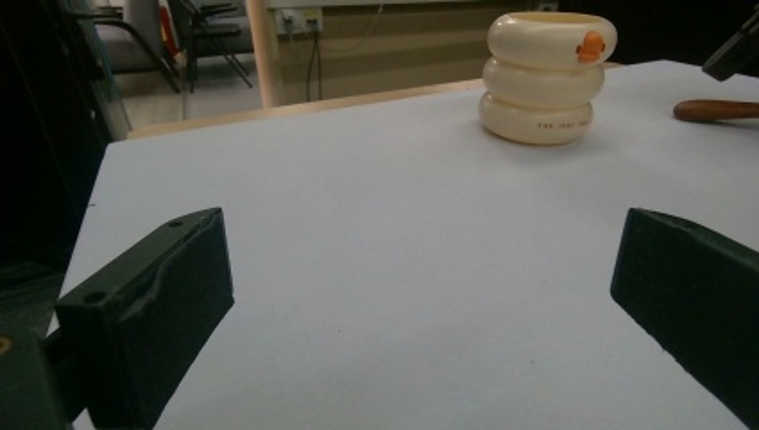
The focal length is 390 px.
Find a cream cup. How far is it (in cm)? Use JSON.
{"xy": [557, 40], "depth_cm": 29.7}
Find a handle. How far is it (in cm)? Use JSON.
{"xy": [699, 111], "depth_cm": 39.1}
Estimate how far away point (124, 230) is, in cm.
24.5
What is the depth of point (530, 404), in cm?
14.8
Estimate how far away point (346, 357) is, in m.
0.167
